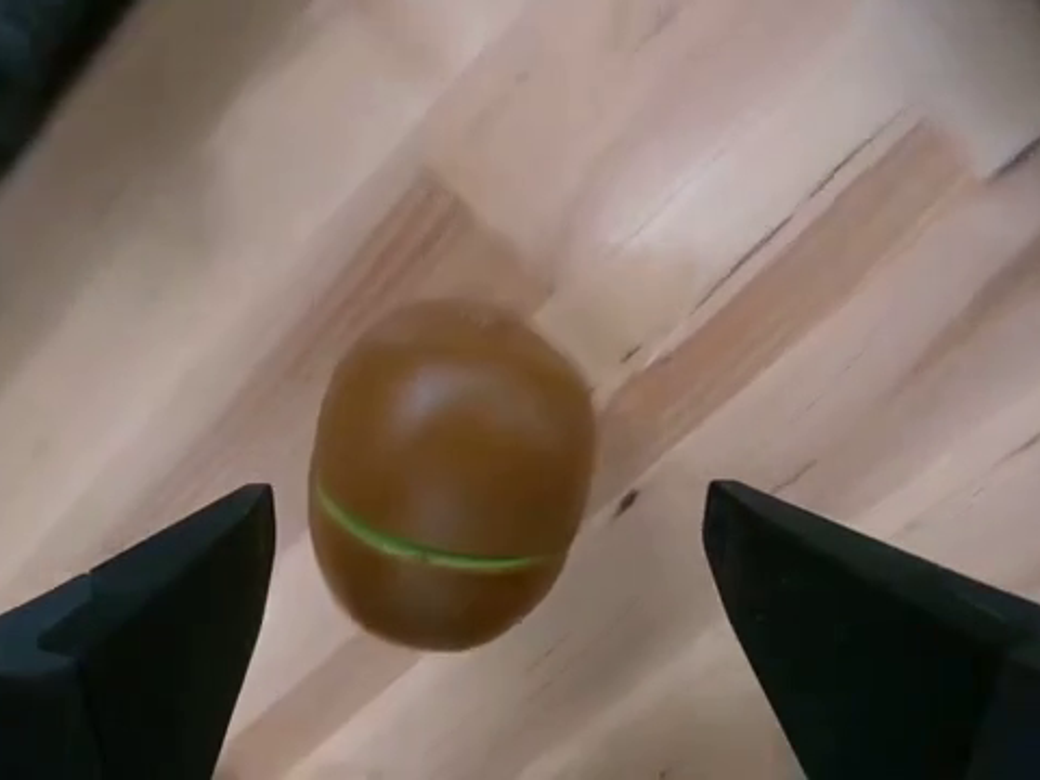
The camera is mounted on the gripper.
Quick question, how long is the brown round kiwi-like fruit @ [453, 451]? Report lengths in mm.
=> I'd guess 70 millimeters.
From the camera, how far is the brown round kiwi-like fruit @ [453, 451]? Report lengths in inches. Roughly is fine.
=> The camera is 4 inches from the brown round kiwi-like fruit @ [453, 451].
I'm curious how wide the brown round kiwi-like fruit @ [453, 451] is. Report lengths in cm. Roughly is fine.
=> 5 centimeters wide.
